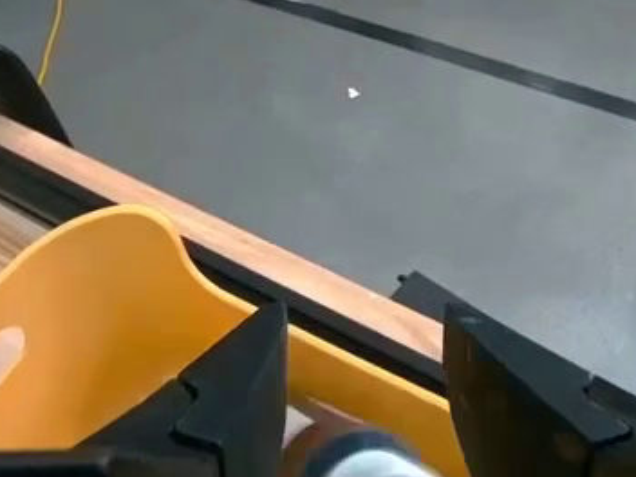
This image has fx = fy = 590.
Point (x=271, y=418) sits 0.086 m from the camera.
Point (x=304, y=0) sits 1.923 m from the camera.
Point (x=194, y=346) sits 0.212 m from the camera.
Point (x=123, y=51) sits 1.795 m from the camera.
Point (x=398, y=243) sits 1.322 m from the camera.
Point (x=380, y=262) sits 1.294 m from the camera.
